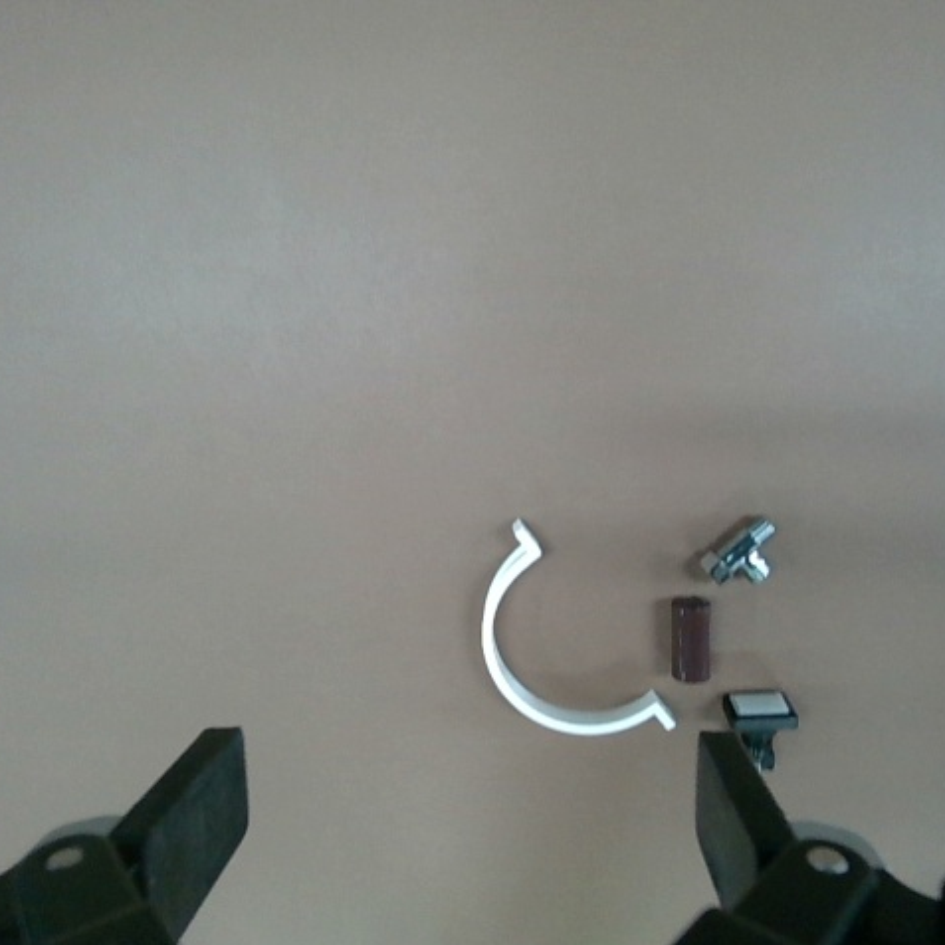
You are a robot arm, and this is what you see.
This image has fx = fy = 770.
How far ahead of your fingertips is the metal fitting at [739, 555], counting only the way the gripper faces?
About 16.1 inches, forward only.

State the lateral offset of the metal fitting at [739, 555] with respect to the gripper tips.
It comes to 6.9 inches right.

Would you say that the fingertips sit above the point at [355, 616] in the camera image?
No.

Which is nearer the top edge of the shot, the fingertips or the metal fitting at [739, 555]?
The metal fitting at [739, 555] is closer to the top edge than the fingertips.

